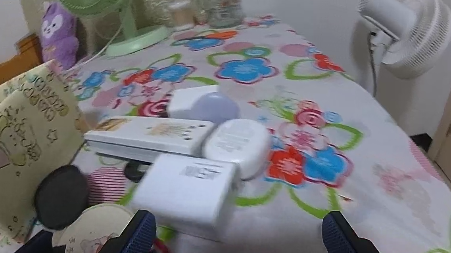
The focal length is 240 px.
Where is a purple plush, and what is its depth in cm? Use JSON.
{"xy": [60, 44], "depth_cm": 48.1}
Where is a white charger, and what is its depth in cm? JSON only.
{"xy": [190, 194], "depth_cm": 13.3}
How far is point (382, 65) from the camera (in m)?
0.581
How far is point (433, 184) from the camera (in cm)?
13.8
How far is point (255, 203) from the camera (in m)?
0.153
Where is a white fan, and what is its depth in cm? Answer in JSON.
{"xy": [413, 35], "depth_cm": 45.0}
